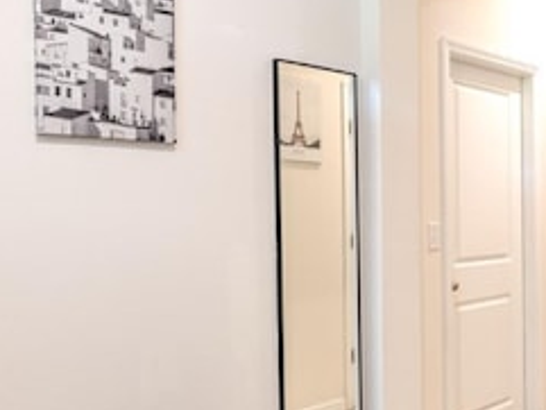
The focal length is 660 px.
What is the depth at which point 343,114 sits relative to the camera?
7.90 ft

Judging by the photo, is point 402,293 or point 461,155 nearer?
point 402,293

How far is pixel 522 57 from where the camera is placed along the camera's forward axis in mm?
3310

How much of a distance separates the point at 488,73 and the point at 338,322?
160 cm

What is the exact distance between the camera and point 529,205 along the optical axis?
3.43 metres

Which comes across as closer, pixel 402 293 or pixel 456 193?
pixel 402 293

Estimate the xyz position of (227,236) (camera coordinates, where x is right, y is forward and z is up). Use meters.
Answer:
(-0.13, 2.09, -0.10)

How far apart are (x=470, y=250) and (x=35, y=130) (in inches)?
83.2

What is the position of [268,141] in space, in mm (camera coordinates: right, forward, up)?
(-5, 2195, 207)

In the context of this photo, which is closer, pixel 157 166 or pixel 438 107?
pixel 157 166

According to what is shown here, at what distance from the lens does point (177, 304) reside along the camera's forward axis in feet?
6.51

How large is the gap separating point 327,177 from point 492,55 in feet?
4.33

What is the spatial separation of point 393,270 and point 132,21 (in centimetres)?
127

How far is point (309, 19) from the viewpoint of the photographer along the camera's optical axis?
7.61 ft

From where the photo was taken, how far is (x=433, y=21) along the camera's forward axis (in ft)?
9.29

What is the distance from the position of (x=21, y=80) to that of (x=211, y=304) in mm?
822

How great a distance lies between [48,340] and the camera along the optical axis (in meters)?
1.76

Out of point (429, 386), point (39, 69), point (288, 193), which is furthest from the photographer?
point (429, 386)

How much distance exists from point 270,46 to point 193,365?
1.05 meters

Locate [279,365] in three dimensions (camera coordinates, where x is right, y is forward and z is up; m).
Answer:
(0.03, 2.21, -0.54)

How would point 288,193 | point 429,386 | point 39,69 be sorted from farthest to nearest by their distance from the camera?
1. point 429,386
2. point 288,193
3. point 39,69

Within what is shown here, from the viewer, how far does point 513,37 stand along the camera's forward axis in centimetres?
325
